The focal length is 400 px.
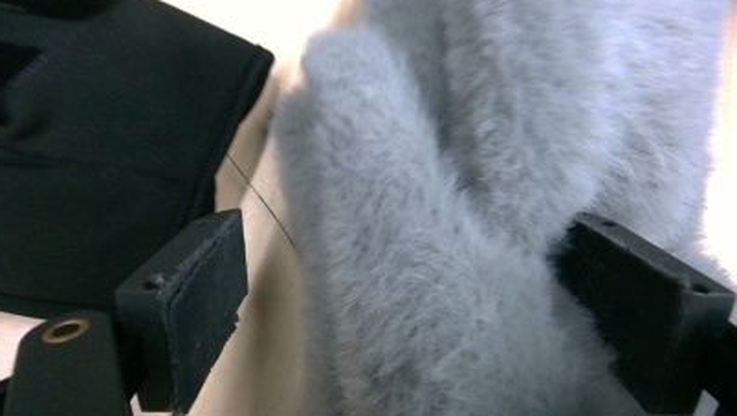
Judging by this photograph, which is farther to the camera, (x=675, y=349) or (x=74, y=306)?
(x=74, y=306)

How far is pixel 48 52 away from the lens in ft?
0.35

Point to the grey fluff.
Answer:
(451,215)

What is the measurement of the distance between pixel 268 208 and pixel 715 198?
0.17 m

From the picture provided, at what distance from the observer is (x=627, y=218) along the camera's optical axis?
0.09 m

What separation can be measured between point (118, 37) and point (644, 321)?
14.8 centimetres

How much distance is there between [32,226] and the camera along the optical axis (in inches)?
3.83

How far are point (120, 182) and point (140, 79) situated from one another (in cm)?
3.2

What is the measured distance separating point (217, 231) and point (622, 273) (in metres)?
0.08

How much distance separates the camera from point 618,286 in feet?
0.26

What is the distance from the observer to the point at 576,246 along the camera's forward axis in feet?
0.29

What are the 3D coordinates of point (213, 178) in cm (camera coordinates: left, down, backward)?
(4.4, -0.8, -11.1)

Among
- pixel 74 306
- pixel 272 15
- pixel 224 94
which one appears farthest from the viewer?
pixel 272 15

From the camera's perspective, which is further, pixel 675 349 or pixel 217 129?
pixel 217 129

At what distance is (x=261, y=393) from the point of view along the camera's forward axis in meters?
0.11

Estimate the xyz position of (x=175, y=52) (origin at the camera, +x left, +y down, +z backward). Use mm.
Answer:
(58, -47, -118)

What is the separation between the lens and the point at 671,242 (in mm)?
91

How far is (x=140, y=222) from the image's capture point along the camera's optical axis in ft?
0.34
